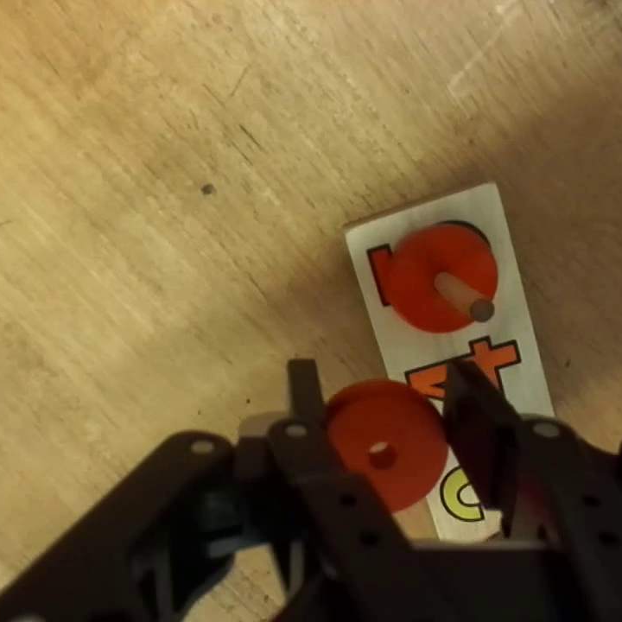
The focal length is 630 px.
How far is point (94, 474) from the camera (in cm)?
25.9
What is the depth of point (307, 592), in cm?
8.7
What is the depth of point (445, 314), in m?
0.22
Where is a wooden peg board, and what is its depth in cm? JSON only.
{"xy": [495, 342], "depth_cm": 23.7}
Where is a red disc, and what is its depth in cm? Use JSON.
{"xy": [445, 247], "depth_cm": 21.2}
